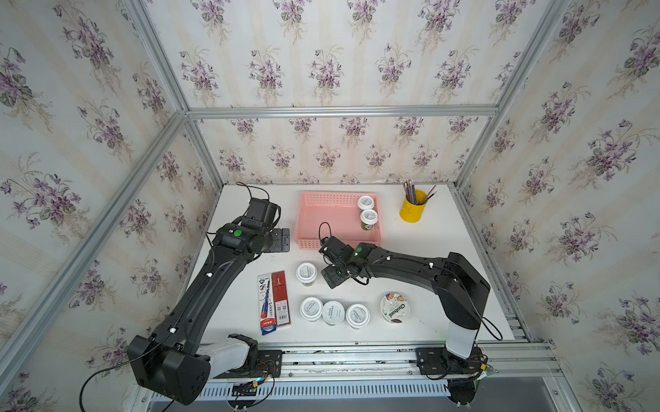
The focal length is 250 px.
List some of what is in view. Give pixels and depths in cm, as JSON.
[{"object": "wide Chobani yogurt cup", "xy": [395, 308], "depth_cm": 80.8}, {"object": "pencils in cup", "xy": [410, 190], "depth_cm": 101.0}, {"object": "aluminium mounting rail", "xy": [354, 364], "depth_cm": 76.0}, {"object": "yellow pencil cup", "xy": [408, 212], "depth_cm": 103.2}, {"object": "red pencil box", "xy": [282, 307], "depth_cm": 84.3}]
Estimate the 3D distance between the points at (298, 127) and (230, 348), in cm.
81.5
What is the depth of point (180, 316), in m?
0.408
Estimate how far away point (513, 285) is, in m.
0.937
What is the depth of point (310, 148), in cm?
112.3
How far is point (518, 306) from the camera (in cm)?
90.9
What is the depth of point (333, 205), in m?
1.135
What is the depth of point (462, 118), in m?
1.024
